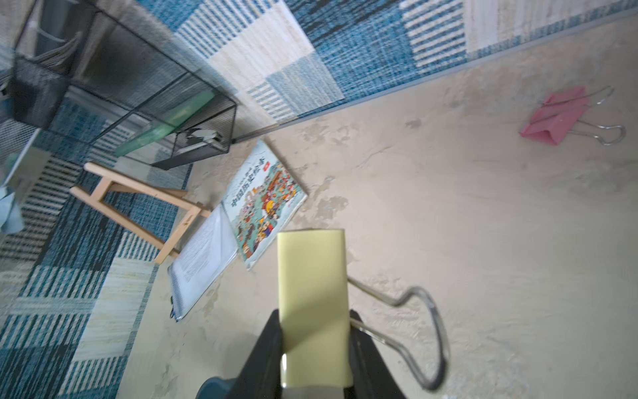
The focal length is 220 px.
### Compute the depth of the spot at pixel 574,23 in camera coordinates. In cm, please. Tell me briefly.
Estimated at 27.9 cm.

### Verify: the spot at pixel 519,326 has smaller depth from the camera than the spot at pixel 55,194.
yes

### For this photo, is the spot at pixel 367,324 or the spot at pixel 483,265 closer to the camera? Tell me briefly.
the spot at pixel 483,265

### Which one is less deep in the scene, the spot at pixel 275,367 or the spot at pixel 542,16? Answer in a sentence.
I'd say the spot at pixel 275,367.

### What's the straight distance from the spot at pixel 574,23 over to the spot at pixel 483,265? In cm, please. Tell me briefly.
roughly 30.6 cm

